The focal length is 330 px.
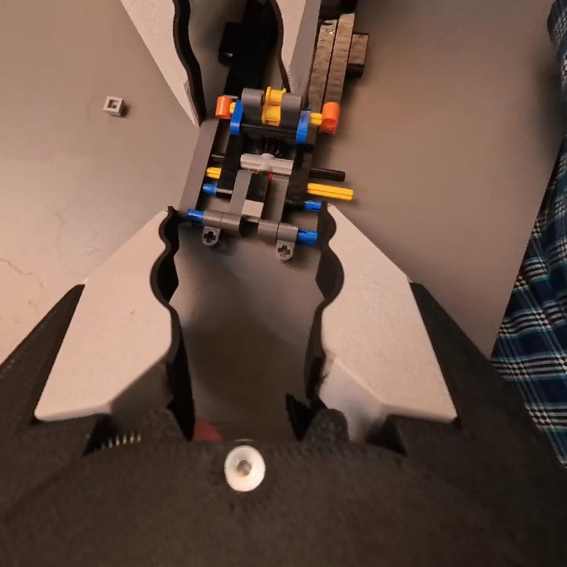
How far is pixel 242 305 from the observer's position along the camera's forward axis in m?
0.146

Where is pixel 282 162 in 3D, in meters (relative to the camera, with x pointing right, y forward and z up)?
(-0.001, 0.142, 0.056)

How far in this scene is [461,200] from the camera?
0.518 ft

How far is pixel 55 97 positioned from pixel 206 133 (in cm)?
8.5

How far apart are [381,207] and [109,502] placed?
144 millimetres

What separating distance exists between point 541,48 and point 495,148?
64mm

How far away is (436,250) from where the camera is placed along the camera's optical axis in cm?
15.5

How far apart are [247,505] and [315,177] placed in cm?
13.2

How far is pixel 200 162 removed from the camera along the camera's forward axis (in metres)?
0.142

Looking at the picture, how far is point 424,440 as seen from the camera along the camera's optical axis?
6.3cm

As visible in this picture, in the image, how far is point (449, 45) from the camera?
0.540 feet

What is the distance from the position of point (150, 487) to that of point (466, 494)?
4.8 cm

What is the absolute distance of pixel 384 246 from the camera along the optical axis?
0.501 feet

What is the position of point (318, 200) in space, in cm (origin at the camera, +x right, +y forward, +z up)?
(1.5, 15.1, 4.1)

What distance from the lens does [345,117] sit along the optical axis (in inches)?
6.18

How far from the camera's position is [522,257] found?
0.518 ft

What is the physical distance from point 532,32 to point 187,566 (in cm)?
25.1

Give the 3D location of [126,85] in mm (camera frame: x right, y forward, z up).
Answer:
(-82, 149, 104)
